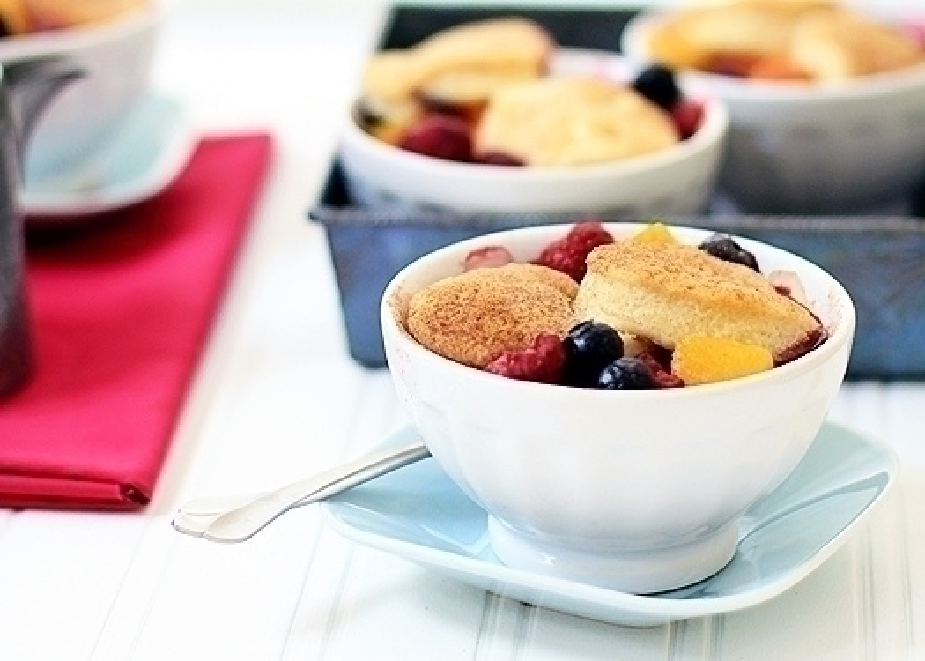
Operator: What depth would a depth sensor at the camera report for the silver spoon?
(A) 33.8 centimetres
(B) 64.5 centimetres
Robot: (B) 64.5 centimetres
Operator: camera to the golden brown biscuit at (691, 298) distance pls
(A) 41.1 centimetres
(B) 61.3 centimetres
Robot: (B) 61.3 centimetres
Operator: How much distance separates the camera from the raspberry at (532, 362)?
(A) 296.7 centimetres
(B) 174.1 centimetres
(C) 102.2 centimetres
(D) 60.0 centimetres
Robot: (D) 60.0 centimetres
